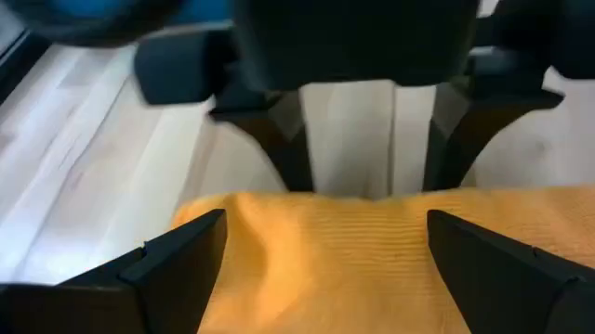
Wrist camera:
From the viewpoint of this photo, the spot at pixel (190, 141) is 0.22 metres away.
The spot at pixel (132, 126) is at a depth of 0.24 metres.
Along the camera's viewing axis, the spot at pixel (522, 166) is 0.16 metres out.
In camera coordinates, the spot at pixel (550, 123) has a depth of 0.17 metres.
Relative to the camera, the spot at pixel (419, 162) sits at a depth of 0.18 metres.
